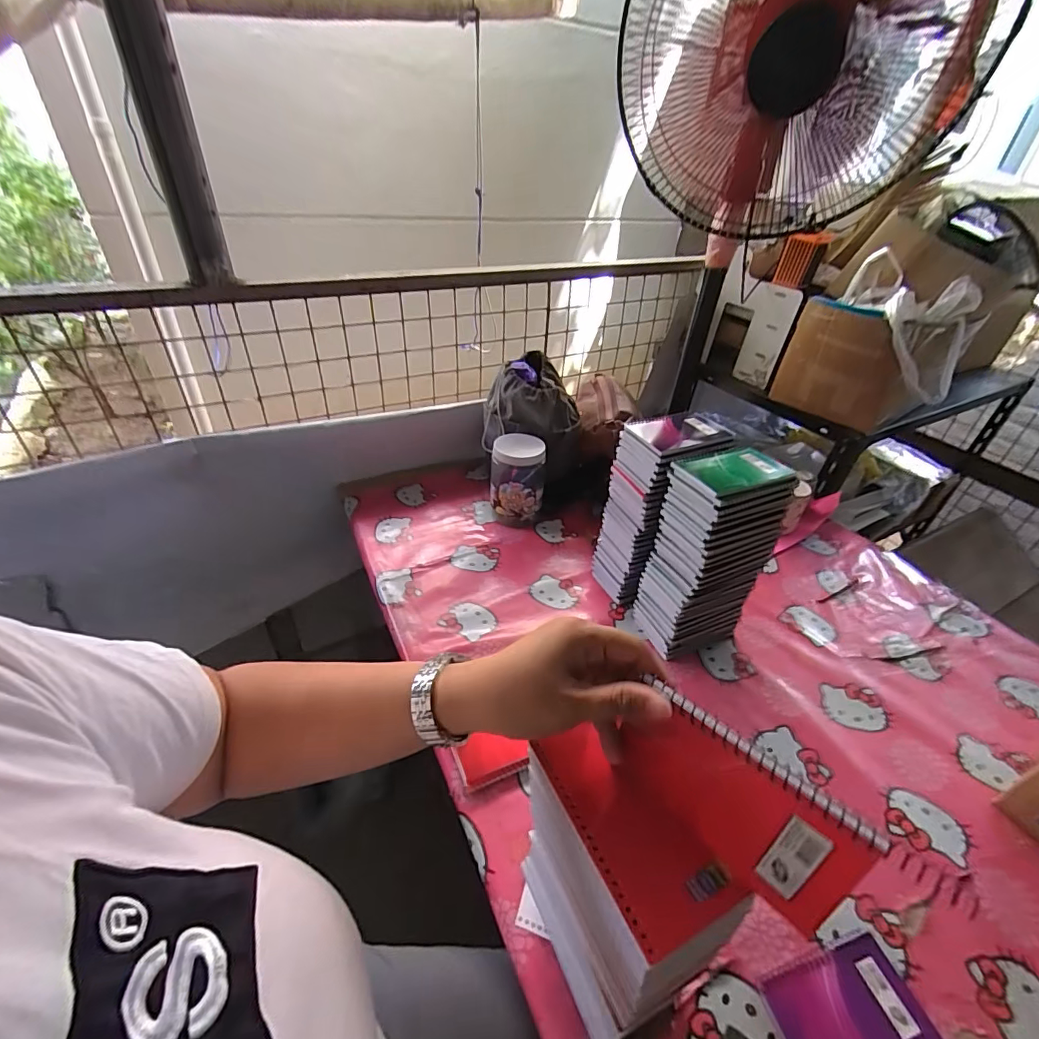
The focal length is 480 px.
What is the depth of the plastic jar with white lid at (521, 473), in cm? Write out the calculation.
Opposite edges: (517, 433), (511, 521)
True size ~ 17.1 cm
Size in the image = sqrt((517 - 511)**2 + (521 - 433)**2) = 88 px
Distance = focal length * true size / size in the image = 480 * 17.1 / 88 = 93.3 cm
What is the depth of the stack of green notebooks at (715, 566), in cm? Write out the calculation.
Opposite edges: (743, 447), (672, 659)
True size ~ 31.5 cm
Size in the image = sqrt((743 - 672)**2 + (659 - 447)**2) = 224 px
Distance = focal length * true size / size in the image = 480 * 31.5 / 224 = 67.5 cm
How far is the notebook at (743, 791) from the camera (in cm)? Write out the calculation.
Opposite edges: (642, 680), (875, 865)
True size ~ 16.8 cm
Size in the image = sqrt((875 - 642)**2 + (865 - 680)**2) = 298 px
Distance = focal length * true size / size in the image = 480 * 16.8 / 298 = 27.1 cm
